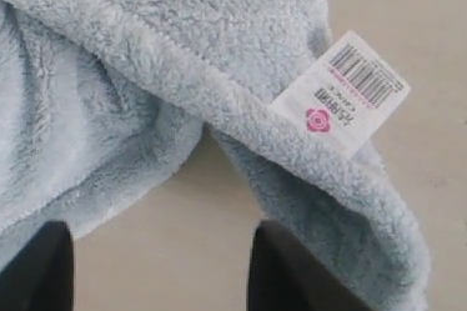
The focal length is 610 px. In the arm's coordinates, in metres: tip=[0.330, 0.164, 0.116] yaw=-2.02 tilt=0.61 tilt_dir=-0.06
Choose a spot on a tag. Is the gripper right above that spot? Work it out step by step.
Tag: at (350, 91)
Where the gripper would land: (238, 251)
Error right in the image ≈ 0.040 m
Error up in the image ≈ 0.053 m
Image right, in the arm's axes = (cos(yaw), sin(yaw)) = (cos(-2.02), sin(-2.02)) = (-0.434, -0.901)
Image up, in the arm's axes = (-sin(yaw), cos(yaw)) = (0.901, -0.434)
Move = error right * image right + error up * image up = 0.040 * (-0.434, -0.901) + 0.053 * (0.901, -0.434) = (0.030, -0.059) m
New position = tip + move = (0.330, 0.164) + (0.030, -0.059) = (0.360, 0.105) m
Length of the move = sqrt(0.030^2 + (-0.059)^2) = 0.066 m
Lined up (within 0.02 m)? 0.066 >= 0.02, so no
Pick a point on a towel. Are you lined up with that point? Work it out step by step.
Towel: at (95, 6)
Where the gripper would land: (238, 251)
Error right in the image ≈ -0.038 m
Error up in the image ≈ 0.076 m
Image right, in the arm's axes = (cos(yaw), sin(yaw)) = (cos(-2.02), sin(-2.02)) = (-0.434, -0.901)
Image up, in the arm's axes = (-sin(yaw), cos(yaw)) = (0.901, -0.434)
Move = error right * image right + error up * image up = -0.038 * (-0.434, -0.901) + 0.076 * (0.901, -0.434) = (0.085, 0.001) m
New position = tip + move = (0.330, 0.164) + (0.085, 0.001) = (0.415, 0.165) m
Length of the move = sqrt(0.085^2 + 0.001^2) = 0.085 m
Lined up (within 0.02 m)? 0.085 >= 0.02, so no
